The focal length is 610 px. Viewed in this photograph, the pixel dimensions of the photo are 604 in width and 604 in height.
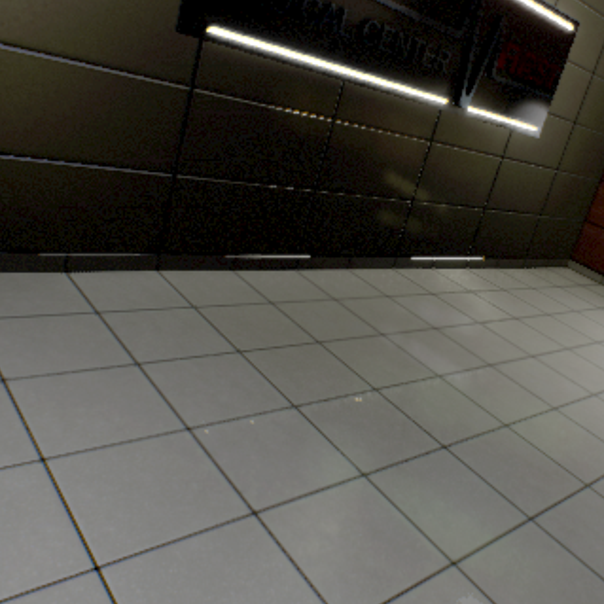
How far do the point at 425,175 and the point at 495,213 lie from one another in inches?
45.8

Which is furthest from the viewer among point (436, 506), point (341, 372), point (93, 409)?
point (341, 372)

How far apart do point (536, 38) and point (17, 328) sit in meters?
4.31

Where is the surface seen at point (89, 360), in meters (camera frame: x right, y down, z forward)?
(-0.86, 0.24, 2.83)

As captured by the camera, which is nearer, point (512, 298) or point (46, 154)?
point (46, 154)

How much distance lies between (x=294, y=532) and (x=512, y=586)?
30.4 inches

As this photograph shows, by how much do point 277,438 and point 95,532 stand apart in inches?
30.9

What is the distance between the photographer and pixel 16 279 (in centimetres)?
337

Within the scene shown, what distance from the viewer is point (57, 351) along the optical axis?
2847 millimetres

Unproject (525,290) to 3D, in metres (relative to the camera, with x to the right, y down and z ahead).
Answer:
(2.14, -0.11, 5.46)

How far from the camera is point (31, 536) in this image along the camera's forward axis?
1.94 m

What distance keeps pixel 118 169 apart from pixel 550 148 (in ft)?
13.5

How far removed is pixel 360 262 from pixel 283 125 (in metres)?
1.36

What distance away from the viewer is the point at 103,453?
2309mm

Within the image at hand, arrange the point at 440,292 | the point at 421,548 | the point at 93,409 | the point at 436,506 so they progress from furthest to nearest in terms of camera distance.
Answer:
the point at 440,292, the point at 93,409, the point at 436,506, the point at 421,548

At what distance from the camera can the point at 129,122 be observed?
3.38 metres

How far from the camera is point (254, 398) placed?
2.82 m

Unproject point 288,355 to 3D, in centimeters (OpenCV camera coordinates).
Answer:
(-4, 27, 326)

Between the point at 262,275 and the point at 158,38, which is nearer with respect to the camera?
the point at 158,38

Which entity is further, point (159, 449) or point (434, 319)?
point (434, 319)

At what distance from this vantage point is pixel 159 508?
6.95 ft

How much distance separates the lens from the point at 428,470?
2575mm

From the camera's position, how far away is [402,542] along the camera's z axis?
2162 mm
